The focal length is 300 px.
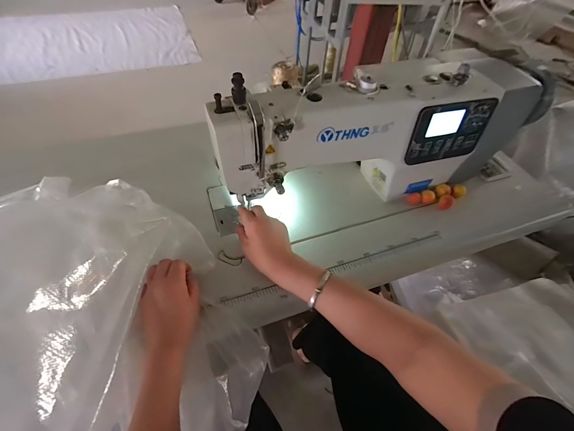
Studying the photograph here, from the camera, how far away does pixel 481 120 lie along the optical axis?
48.7cm

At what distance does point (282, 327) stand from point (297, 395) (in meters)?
0.211

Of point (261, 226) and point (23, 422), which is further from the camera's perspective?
point (261, 226)

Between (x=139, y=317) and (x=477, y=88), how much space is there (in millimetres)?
606

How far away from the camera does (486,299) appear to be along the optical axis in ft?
2.667

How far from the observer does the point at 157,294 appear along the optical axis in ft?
1.332

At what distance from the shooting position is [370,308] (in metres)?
0.395

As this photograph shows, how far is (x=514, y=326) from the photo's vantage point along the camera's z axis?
76.3 cm

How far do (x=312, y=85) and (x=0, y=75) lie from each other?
8.431 ft

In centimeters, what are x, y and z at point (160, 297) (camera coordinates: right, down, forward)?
(-17.1, 11.0, 40.5)

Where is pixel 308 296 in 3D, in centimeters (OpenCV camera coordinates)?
(3.1, 11.7, 43.6)

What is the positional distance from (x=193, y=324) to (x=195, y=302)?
0.031 meters

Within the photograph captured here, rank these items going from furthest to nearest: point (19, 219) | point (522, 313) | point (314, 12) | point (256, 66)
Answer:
point (256, 66), point (314, 12), point (522, 313), point (19, 219)

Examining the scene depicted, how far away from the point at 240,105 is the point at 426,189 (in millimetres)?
404

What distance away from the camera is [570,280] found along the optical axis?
0.979 metres

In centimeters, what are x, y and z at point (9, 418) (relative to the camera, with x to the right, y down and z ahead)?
(-28.2, 20.6, 30.6)

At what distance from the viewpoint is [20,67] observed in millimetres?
2080

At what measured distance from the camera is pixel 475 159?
615 millimetres

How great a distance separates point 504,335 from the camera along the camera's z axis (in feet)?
2.426

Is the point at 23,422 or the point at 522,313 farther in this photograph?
the point at 522,313

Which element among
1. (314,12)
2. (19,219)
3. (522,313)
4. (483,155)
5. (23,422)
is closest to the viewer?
(23,422)

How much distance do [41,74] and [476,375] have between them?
9.156 feet
